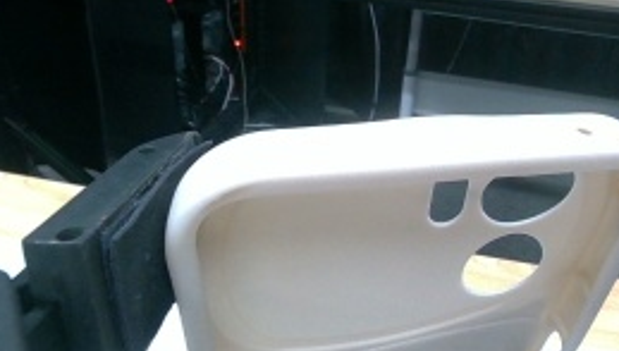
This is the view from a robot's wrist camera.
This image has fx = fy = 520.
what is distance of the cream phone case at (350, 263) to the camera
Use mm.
about 87mm
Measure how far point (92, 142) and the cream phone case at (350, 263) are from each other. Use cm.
about 156.1cm
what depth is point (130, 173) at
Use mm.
about 85mm
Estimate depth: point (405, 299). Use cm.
about 9.3cm
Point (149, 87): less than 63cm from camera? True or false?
false
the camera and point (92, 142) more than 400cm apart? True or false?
false
